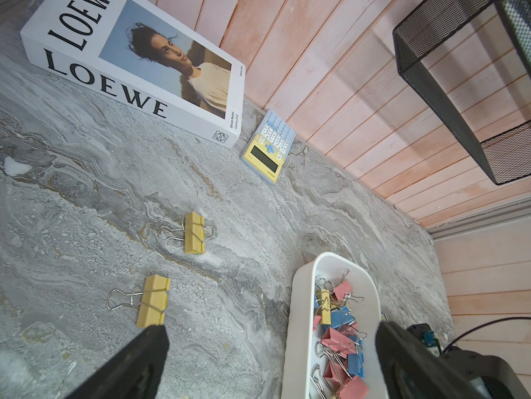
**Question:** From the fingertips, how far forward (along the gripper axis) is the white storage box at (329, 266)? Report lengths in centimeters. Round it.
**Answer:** 24cm in the pointing direction.

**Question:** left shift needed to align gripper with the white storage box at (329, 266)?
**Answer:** no

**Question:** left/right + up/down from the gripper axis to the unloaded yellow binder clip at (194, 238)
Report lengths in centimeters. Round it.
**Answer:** Go 10cm left and 8cm down.

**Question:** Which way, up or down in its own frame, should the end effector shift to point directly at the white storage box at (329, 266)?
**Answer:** Move down.

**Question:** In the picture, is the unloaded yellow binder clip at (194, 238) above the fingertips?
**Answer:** Yes.

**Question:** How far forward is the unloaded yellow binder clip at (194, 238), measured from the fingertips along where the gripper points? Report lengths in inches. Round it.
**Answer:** That'd be 7in.

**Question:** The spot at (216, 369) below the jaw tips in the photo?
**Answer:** Yes.

